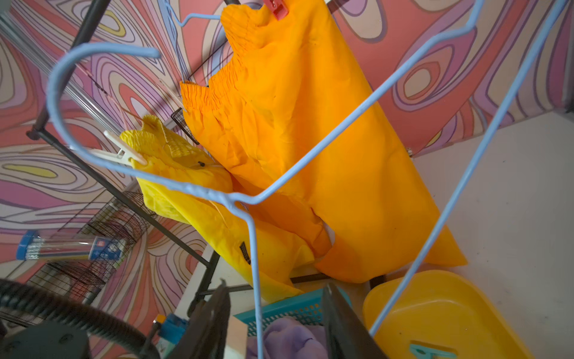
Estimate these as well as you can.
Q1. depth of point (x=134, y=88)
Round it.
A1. approximately 0.69 m

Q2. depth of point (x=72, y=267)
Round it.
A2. approximately 0.56 m

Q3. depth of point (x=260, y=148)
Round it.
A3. approximately 0.29 m

